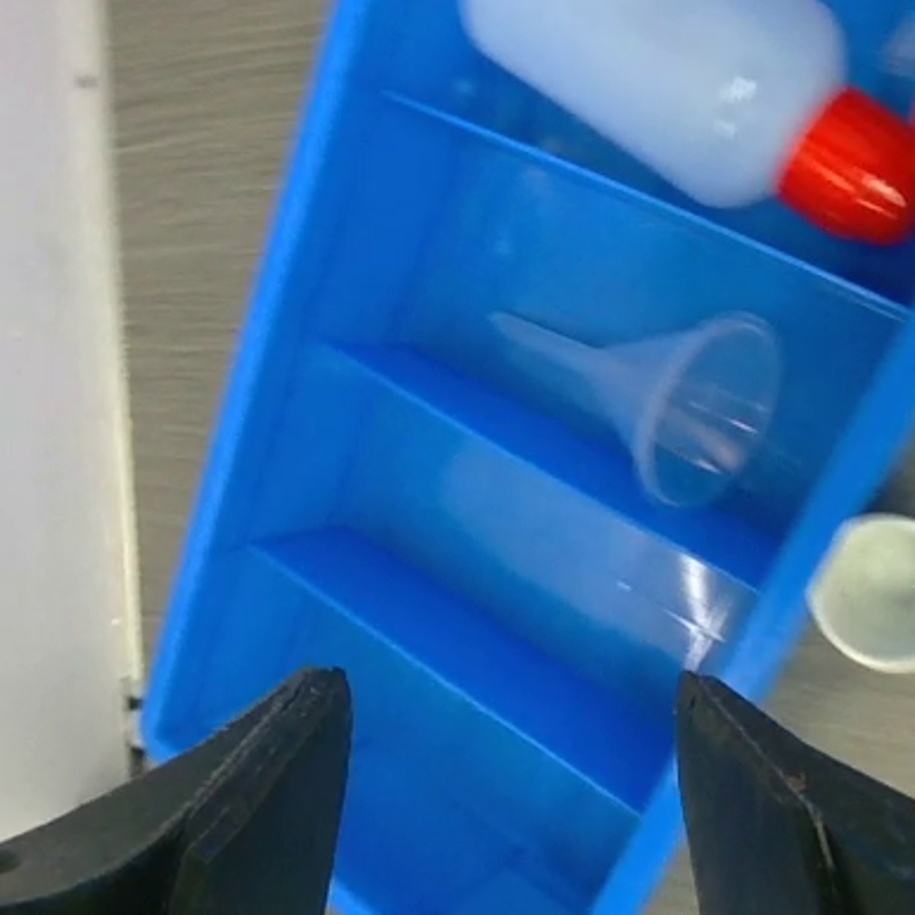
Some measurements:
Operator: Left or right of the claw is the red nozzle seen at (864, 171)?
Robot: Right.
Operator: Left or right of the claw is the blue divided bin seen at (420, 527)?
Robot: Left.
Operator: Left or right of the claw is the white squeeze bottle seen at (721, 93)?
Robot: Right.
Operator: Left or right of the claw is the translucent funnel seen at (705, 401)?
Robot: Right.
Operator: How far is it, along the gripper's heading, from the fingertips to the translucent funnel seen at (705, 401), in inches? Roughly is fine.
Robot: About 6 in.
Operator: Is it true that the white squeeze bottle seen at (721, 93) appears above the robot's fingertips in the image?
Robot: Yes.
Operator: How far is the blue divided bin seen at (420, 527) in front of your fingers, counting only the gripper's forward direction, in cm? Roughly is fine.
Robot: About 18 cm.
